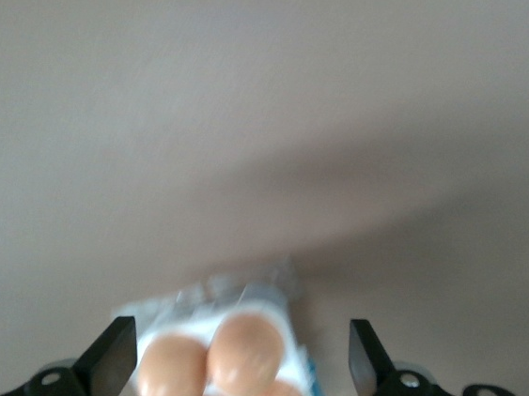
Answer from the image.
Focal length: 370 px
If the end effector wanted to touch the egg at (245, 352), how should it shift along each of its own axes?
2 mm left, then 24 mm down, then 21 mm forward
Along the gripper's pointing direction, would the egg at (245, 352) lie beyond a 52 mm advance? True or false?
False
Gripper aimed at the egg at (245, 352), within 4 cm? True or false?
True
